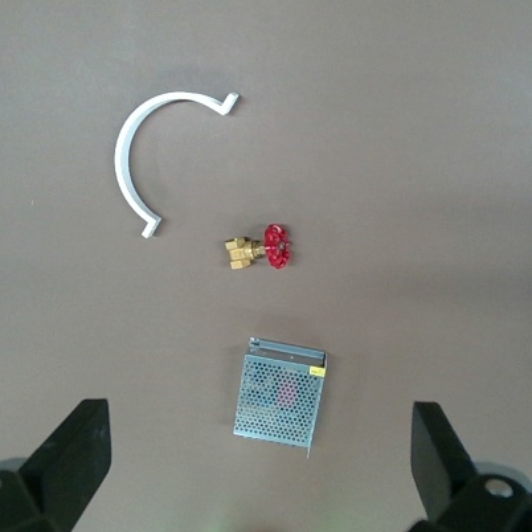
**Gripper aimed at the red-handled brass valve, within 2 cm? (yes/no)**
No.

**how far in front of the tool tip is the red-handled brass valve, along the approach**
The forward offset of the red-handled brass valve from the gripper's fingertips along the tool axis is 44.6 cm.

